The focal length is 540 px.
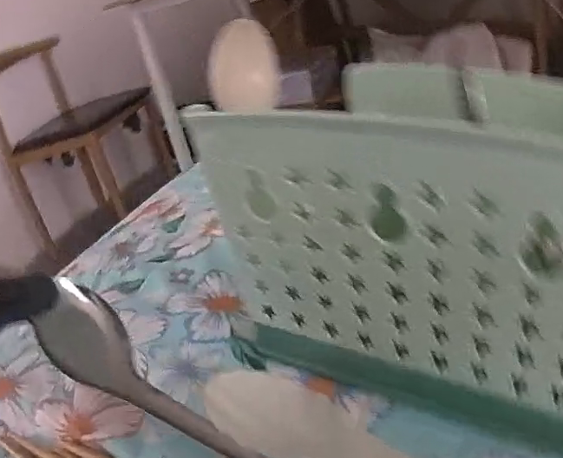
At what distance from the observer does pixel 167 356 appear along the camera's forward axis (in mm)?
276

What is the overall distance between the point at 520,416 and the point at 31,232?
1.789m

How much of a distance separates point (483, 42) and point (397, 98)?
143.7 centimetres

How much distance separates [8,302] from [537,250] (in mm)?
203

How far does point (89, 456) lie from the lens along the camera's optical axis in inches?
9.08

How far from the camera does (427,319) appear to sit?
20.6cm

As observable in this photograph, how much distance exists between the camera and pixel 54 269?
156.2cm

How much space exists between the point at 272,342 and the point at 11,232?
166.2cm

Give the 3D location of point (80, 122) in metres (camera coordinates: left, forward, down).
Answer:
(0.564, 1.441, -0.327)

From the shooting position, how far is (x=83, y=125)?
1394 millimetres

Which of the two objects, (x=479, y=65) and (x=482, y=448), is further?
(x=479, y=65)

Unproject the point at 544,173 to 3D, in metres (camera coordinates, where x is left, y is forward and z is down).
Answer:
(-0.077, 0.145, -0.020)

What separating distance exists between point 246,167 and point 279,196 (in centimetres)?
1.8

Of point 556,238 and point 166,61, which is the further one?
point 166,61

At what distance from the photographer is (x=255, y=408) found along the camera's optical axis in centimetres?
23.5

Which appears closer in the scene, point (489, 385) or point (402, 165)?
point (402, 165)

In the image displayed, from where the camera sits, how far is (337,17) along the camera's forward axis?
2.181 meters

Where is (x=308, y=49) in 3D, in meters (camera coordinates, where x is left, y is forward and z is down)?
(-0.085, 1.642, -0.579)

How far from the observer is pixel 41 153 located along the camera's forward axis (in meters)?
1.428

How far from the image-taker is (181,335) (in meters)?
0.290

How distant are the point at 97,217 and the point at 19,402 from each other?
1.643 metres

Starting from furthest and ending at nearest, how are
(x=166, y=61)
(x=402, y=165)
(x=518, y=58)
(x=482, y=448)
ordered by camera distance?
(x=166, y=61), (x=518, y=58), (x=482, y=448), (x=402, y=165)

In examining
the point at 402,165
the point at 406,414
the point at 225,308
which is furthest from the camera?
the point at 225,308
